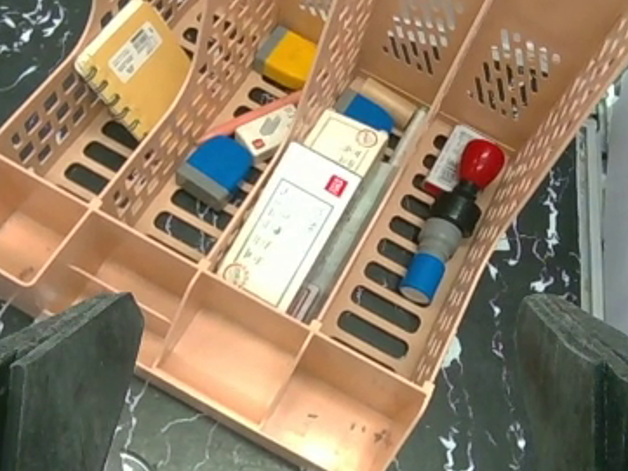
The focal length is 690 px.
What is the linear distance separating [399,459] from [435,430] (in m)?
0.035

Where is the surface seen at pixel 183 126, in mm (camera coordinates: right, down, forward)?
(-97, -82, 520)

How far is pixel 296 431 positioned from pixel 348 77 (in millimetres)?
290

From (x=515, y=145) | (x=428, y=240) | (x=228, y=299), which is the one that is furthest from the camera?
(x=515, y=145)

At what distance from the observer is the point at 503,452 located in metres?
0.499

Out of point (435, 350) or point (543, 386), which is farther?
point (435, 350)

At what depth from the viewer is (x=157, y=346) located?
485 millimetres

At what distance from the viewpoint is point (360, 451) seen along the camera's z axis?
48.4 cm

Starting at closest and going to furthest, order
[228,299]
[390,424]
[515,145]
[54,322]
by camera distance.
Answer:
1. [54,322]
2. [228,299]
3. [390,424]
4. [515,145]

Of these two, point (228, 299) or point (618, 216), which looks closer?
point (228, 299)

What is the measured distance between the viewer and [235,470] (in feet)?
1.543

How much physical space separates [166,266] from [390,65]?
0.853 ft

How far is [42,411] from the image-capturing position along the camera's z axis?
10.9 centimetres

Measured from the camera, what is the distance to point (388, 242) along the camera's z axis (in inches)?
21.81

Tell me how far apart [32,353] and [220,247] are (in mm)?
343

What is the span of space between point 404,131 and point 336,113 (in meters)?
0.073

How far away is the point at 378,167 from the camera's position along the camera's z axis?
55.4 centimetres

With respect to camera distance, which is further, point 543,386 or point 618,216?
point 618,216

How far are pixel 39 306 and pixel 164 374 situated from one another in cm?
9.1

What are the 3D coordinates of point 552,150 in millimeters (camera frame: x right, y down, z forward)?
(153, -55, 429)

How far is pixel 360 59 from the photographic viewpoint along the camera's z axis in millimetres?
591

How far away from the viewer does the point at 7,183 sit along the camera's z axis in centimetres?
47.9

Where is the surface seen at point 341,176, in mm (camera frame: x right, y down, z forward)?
(19, -40, 458)
